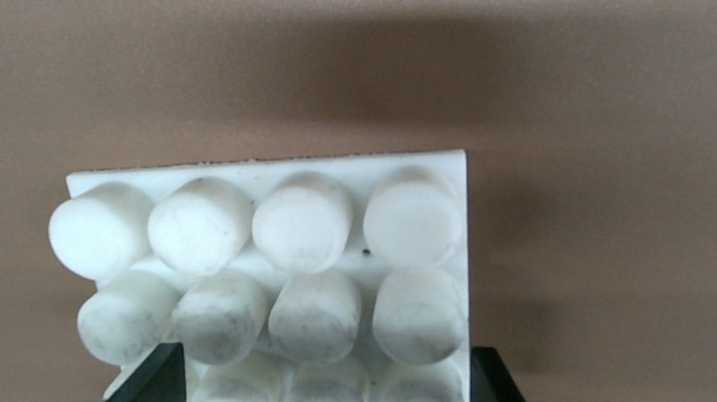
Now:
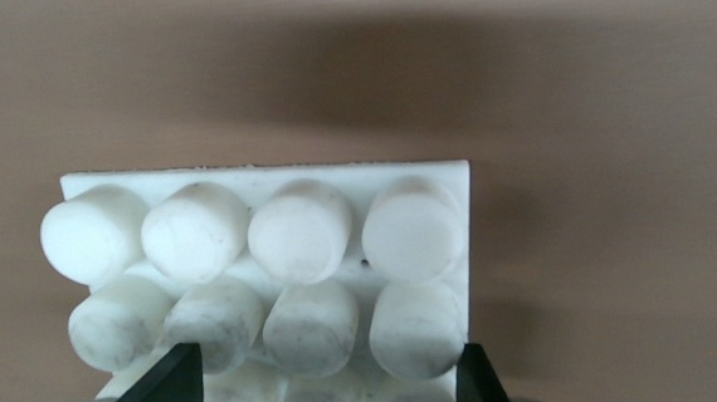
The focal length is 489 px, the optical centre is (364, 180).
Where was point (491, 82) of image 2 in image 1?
[197, 98]
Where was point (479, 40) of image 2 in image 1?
[179, 61]
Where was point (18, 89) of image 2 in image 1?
out of view
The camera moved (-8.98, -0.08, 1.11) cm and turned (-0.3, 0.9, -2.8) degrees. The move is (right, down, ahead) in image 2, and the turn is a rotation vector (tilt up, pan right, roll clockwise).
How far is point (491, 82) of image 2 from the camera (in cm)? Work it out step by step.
Same point in image 1: (197, 98)
Lens distortion: small
Corrected for the turn = (197, 98) rotated by (0.3, -0.9, 2.8) degrees = (193, 87)
Shift in x = 193 − 491 = -298 px
Pixels from centre = 193 − 364 = -171 px
Depth = (focal length × move right − pixels from centre × move ahead) ÷ shift = (489 × (-8.98) − (-171) × 1.11) ÷ (-298) = (-4391.22 − (-189.81)) ÷ (-298) = -4201.41 ÷ (-298) = 14.1 cm
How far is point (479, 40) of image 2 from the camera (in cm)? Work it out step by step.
Same point in image 1: (179, 61)
Lens distortion: small
Corrected for the turn = (179, 61) rotated by (0.3, -0.9, 2.8) degrees = (176, 48)
Shift in x = 176 − 479 = -303 px
Pixels from centre = 176 − 364 = -188 px
Depth = (focal length × move right − pixels from centre × move ahead) ÷ shift = (489 × (-8.98) − (-188) × 1.11) ÷ (-303) = (-4391.22 − (-208.68)) ÷ (-303) = -4182.54 ÷ (-303) = 13.8 cm
